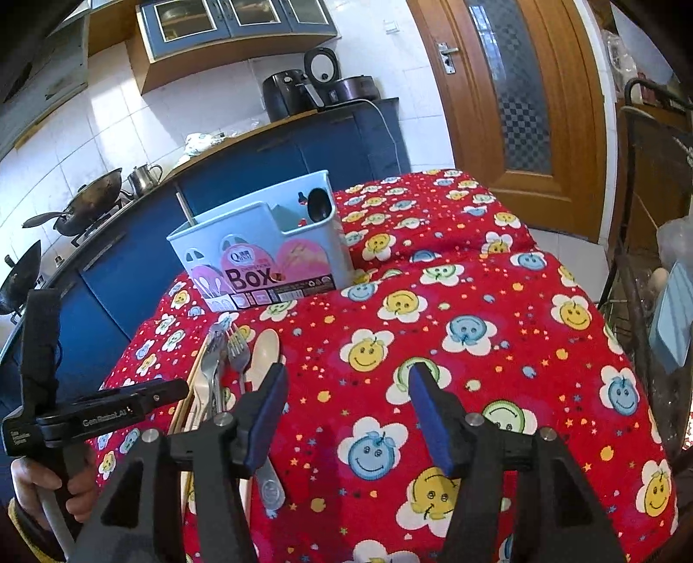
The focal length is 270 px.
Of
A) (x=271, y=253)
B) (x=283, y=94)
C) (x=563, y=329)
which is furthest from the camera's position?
(x=283, y=94)

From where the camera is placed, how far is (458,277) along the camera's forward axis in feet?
0.699

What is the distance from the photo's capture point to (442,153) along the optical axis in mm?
1259

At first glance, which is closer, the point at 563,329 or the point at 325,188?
the point at 563,329

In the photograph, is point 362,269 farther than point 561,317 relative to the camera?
Yes

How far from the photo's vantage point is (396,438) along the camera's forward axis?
13.1cm

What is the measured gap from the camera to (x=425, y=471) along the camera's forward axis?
4.37 inches

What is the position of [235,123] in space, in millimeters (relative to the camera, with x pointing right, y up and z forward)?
(-582, 926, 1070)

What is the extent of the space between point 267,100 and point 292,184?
1.182 m

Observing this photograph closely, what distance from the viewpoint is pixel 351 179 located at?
1.110 m

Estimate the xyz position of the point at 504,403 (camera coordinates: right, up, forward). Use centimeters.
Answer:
(8.9, -5.8, 12.3)

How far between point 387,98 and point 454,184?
1.254m

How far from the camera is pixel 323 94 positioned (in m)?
1.070

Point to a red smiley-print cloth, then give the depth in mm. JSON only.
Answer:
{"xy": [433, 303], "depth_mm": 202}

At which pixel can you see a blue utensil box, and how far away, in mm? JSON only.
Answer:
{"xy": [260, 256], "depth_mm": 243}

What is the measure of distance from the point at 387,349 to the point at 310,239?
121 millimetres

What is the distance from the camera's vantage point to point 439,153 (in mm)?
1267

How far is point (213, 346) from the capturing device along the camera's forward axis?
0.233m

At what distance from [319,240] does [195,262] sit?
0.147 metres
